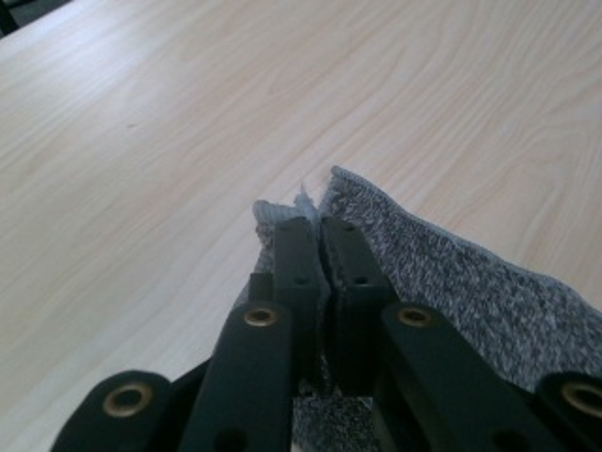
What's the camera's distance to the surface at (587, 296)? Around 24.6 centimeters.
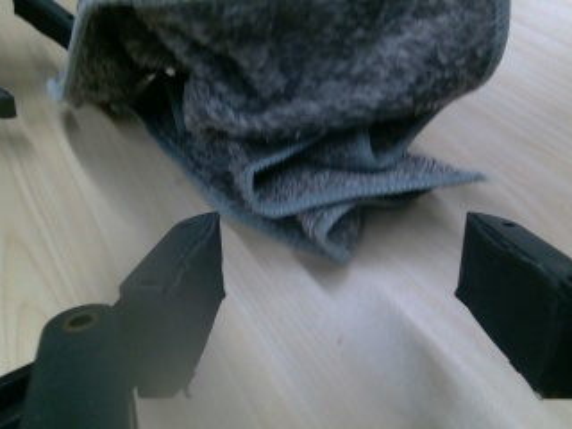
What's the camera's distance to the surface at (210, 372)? Around 13.8 centimeters.
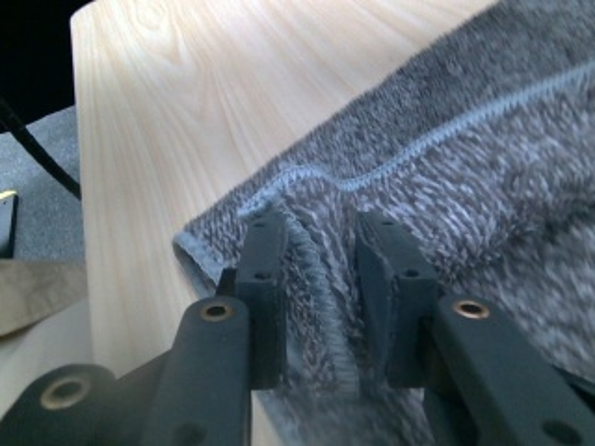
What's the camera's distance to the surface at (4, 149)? Around 154.6 centimeters.
